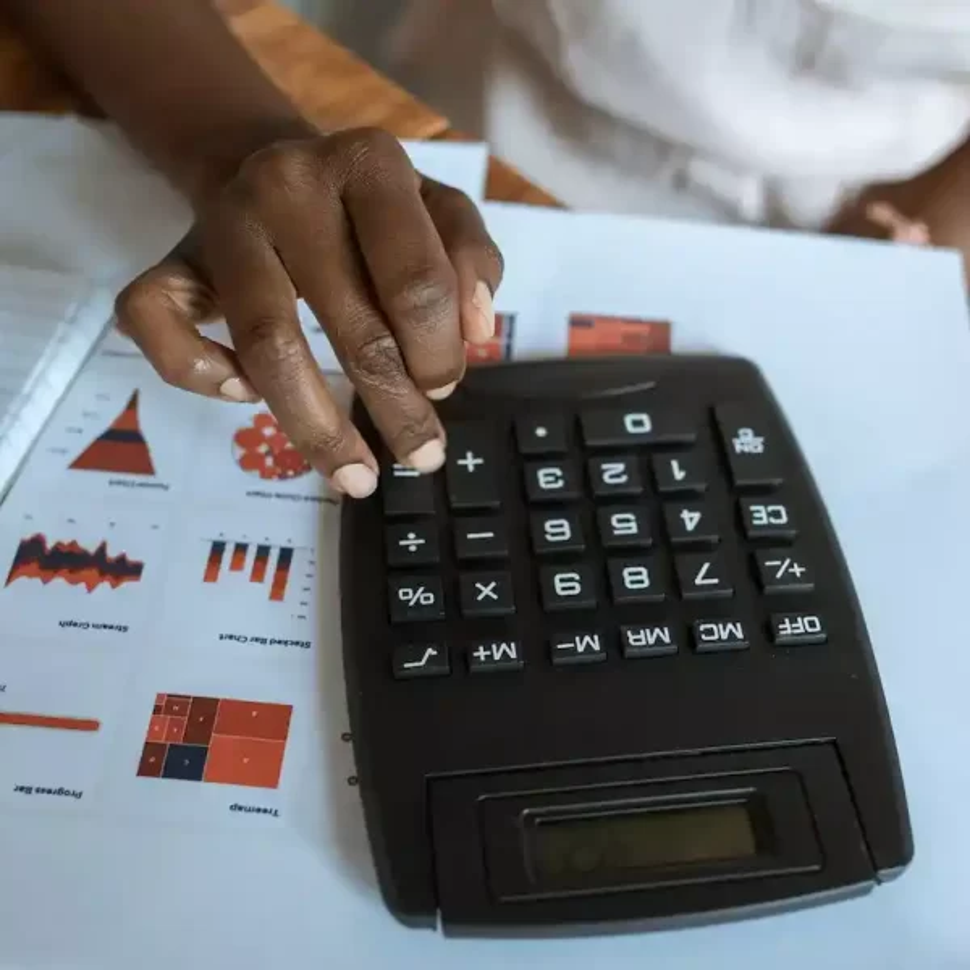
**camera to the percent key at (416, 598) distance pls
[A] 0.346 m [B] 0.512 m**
B

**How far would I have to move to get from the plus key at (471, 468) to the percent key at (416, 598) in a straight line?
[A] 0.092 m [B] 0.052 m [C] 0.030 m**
B

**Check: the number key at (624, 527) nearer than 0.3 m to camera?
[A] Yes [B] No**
B

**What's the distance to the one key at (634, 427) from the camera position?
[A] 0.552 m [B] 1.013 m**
A

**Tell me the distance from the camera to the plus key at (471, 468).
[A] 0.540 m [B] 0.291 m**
A

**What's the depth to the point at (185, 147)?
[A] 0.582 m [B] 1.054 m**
A

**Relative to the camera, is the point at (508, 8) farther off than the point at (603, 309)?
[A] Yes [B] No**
A

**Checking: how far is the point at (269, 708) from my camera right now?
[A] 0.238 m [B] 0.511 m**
B

